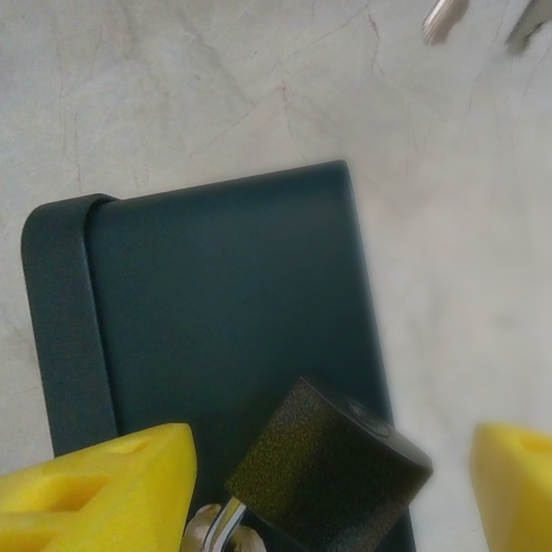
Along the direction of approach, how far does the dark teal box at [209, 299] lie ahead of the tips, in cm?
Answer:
2.0 centimeters
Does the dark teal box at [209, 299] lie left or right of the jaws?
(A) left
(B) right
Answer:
A
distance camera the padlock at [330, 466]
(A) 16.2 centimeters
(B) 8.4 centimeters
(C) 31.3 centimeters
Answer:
B
